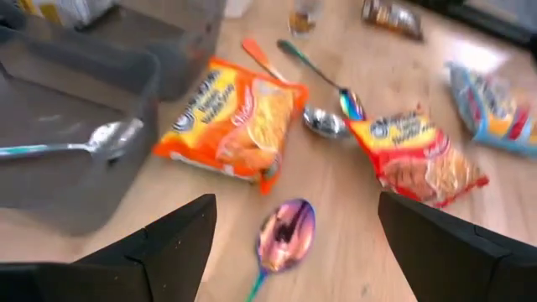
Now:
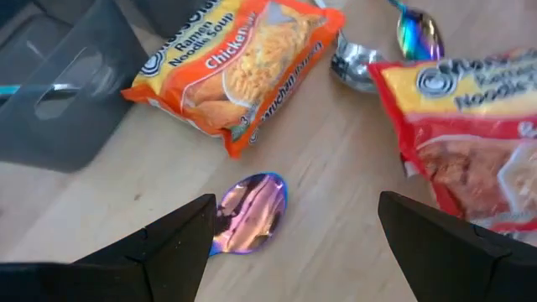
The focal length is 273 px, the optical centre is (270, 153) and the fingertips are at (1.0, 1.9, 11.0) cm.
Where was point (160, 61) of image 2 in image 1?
[191, 120]
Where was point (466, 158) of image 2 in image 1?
[410, 171]
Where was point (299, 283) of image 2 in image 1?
[332, 286]
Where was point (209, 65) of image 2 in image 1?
[235, 122]
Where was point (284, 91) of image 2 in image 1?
[287, 141]
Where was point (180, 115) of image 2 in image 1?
[215, 163]
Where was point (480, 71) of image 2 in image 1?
[397, 123]
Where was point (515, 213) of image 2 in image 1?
[438, 197]
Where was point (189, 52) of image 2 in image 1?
[211, 112]
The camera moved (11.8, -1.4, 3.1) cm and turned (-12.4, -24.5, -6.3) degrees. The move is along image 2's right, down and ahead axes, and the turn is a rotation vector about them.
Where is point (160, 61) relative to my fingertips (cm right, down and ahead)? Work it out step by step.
In image 1: (191, 120)
Lens distortion: small
With the camera's turn undone = (191, 120) rotated by (12.4, 24.5, 6.3) degrees = (317, 56)
Shift in x = 317 - 160 = 157 px
Pixels from centre = 317 - 270 = 47 px
Depth = (focal length * move right - pixels from centre * move ahead) / shift = (273 * 11.8 - 47 * 3.1) / 157 = (3221.4 - 145.7) / 157 = 3075.7 / 157 = 19.6 cm
Right of the camera = (x - centre x) * depth / focal length = (160 - 270) * 19.6 / 273 = -7.9 cm
Down from the camera = (y - centre y) * depth / focal length = (61 - 153) * 19.6 / 273 = -6.6 cm
Offset = (right, down, depth) - fingertips = (-7.9, -6.6, 19.6) - (1.0, 1.9, 11.0) = (-8.9, -8.5, 8.6) cm
Is that point where the fingertips would close? no
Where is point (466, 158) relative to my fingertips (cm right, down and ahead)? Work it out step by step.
In image 1: (410, 171)
Lens distortion: small
With the camera's turn undone = (410, 171) rotated by (12.4, 24.5, 6.3) degrees = (615, 136)
Shift in x = 615 - 466 = 149 px
Pixels from centre = 615 - 270 = 345 px
Depth = (focal length * move right - pixels from centre * move ahead) / shift = (273 * 11.8 - 345 * 3.1) / 149 = (3221.4 - 1069.5) / 149 = 2151.9 / 149 = 14.4 cm
Right of the camera: about 10.5 cm
Down from the camera: about 0.3 cm
Offset = (right, down, depth) - fingertips = (10.5, 0.3, 14.4) - (1.0, 1.9, 11.0) = (9.5, -1.6, 3.4) cm
Is that point where the fingertips would close? no
